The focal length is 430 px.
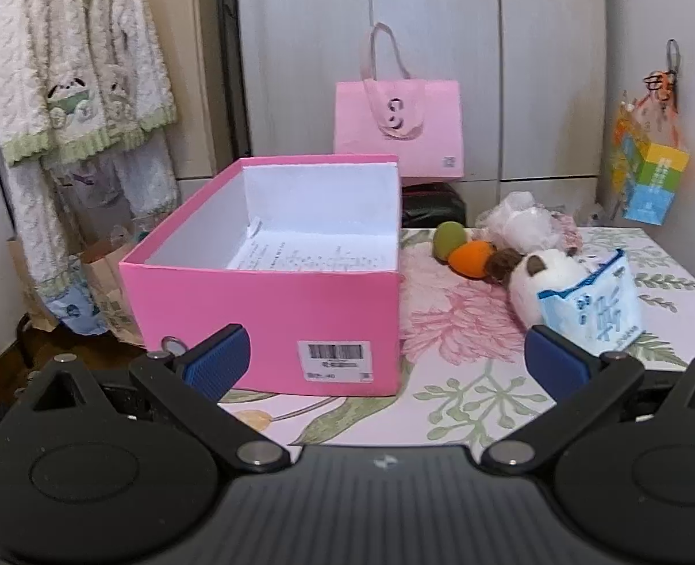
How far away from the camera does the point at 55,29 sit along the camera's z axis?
0.691 metres

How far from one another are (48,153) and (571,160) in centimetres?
142.7

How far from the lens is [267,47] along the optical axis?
999 millimetres

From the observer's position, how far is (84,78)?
0.803 meters

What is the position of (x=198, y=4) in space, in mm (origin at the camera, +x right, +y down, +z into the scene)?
(-468, -805, 1032)

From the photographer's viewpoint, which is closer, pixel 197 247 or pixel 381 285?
pixel 381 285

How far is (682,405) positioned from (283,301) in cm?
24.0

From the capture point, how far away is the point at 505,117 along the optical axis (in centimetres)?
108.0

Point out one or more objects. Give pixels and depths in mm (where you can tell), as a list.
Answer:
- pink box (263,316): 287 mm
- white plush toy (535,283)

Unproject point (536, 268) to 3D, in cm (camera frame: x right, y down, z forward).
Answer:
(15.7, -0.9, 33.6)

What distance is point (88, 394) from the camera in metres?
0.076

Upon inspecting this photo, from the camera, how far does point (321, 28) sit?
0.973 meters

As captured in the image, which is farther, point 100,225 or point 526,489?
point 100,225

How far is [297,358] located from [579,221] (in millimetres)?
1204

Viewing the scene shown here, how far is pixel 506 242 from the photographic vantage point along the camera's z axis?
395 millimetres

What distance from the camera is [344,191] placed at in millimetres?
528

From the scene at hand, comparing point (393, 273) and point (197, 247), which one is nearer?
point (393, 273)

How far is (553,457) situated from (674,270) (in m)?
0.520
